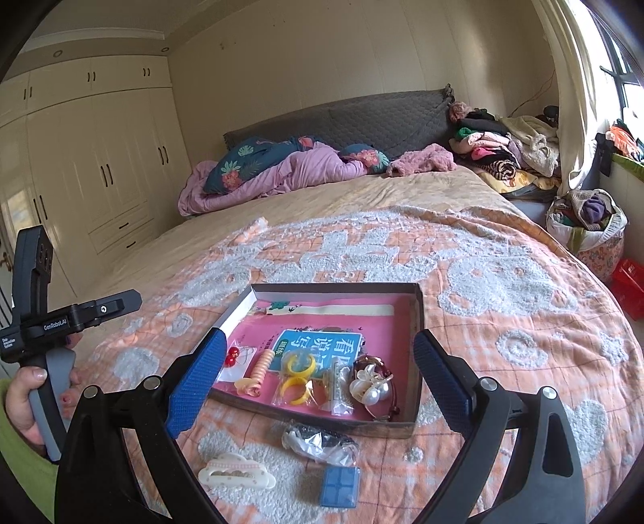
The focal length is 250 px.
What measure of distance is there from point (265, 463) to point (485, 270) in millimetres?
459

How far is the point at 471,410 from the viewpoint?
5.7 cm

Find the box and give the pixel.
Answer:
(417,319)

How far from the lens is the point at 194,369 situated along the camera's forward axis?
7.9 centimetres

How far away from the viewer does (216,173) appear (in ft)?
4.685

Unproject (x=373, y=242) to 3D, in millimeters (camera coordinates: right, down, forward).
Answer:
(131, -56, 599)

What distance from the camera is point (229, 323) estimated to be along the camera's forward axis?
0.387m

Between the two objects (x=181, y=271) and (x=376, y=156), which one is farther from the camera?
(x=376, y=156)

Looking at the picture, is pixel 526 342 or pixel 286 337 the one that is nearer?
pixel 526 342

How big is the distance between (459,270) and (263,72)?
8.305 feet

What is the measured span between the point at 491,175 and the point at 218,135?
2.570 m

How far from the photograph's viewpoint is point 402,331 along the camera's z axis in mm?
320

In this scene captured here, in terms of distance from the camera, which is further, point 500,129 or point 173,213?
point 173,213

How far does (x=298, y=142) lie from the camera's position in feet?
5.617

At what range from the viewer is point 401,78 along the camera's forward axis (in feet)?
5.253

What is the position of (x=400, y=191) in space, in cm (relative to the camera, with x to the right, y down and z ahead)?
(34.3, -31.4, 98.7)

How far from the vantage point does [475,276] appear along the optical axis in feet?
1.246

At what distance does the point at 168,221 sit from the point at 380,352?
8.848 ft
